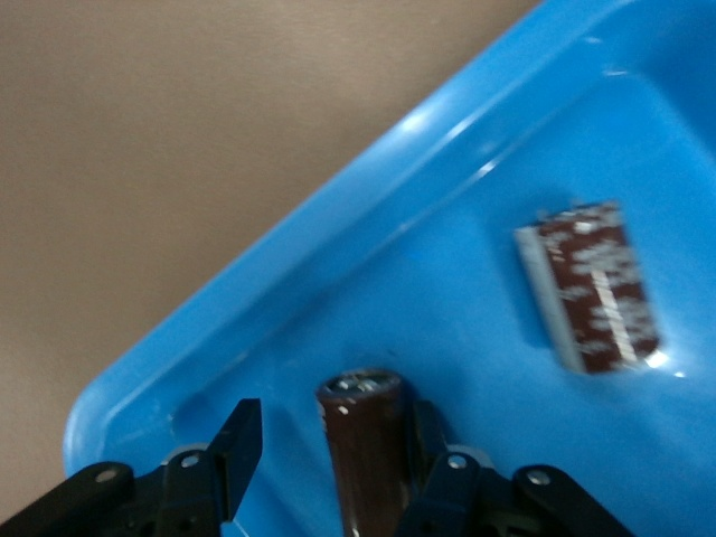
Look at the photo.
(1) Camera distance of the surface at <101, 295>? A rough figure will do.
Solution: I'd say 18 centimeters.
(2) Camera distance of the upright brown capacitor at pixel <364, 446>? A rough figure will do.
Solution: I'd say 13 centimeters.
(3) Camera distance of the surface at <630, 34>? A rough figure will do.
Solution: I'd say 12 centimeters.
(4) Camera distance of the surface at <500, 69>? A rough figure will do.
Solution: I'd say 11 centimeters.
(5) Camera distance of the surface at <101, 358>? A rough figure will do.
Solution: I'd say 18 centimeters.
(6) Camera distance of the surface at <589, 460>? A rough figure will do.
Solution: I'd say 15 centimeters.
